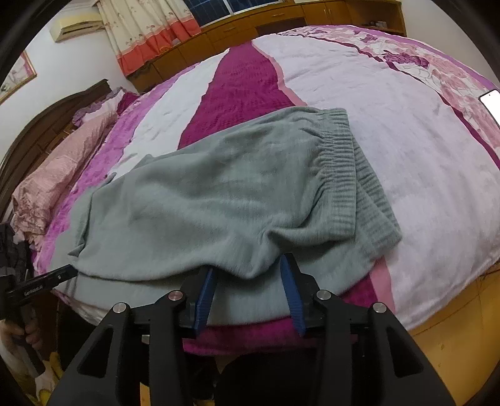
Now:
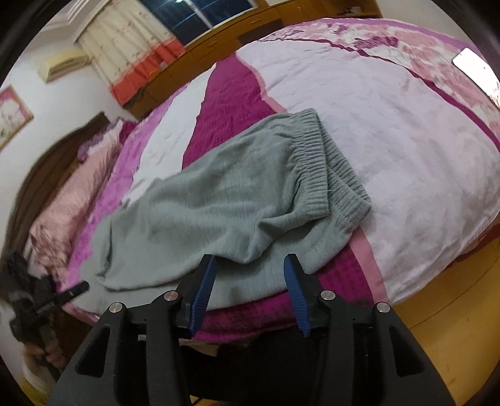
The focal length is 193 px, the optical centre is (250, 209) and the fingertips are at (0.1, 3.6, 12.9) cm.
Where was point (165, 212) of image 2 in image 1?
[153, 197]
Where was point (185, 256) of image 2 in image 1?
[171, 254]
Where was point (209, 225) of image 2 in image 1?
[206, 224]
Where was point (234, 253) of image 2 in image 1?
[236, 266]
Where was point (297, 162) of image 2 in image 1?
[322, 167]
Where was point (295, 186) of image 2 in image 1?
[316, 195]
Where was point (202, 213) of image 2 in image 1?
[198, 206]
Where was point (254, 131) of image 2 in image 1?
[271, 120]
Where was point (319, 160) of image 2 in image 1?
[349, 170]
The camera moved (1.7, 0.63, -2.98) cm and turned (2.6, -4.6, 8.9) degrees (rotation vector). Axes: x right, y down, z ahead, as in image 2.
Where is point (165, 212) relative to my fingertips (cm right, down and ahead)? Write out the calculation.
Match in image 1: (153, 197)
Lens distortion: small
Corrected for the turn = (153, 197) rotated by (-2.6, 4.6, -8.9) degrees = (172, 219)
Parallax in x = 172 - 165 = 7 px, too small to triangulate
Depth ~ 20.3 cm
Right of the camera ~ -9.5 cm
Down from the camera ~ 0.3 cm
From the fingertips = (right, down, depth) - fingertips = (-9.5, 0.3, 20.3) - (0.1, 3.6, 12.9) = (-9.6, -3.3, 7.4) cm
Would closing now pinch that exact spot? no
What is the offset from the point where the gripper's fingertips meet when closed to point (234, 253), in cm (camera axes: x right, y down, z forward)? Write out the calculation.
Match in image 1: (236, 266)
Lens distortion: small
Corrected for the turn = (236, 266) rotated by (-2.6, 4.6, -8.9) degrees = (261, 276)
Parallax in x = 261 - 234 = 27 px
Pixels from centre = 261 - 250 = 11 px
Depth = (focal length * move right - pixels from centre * move ahead) / parallax = (193 * 1.7 - 11 * (-2.98)) / 27 = (328.1 - (-32.78)) / 27 = 360.88 / 27 = 13.4 cm
Right of the camera = (x - centre x) * depth / focal length = (234 - 250) * 13.4 / 193 = -1.1 cm
Down from the camera = (y - centre y) * depth / focal length = (253 - 209) * 13.4 / 193 = 3.1 cm
From the fingertips = (right, down, depth) - fingertips = (-1.1, 3.1, 13.4) - (0.1, 3.6, 12.9) = (-1.2, -0.5, 0.5) cm
Would closing now pinch that exact spot? maybe
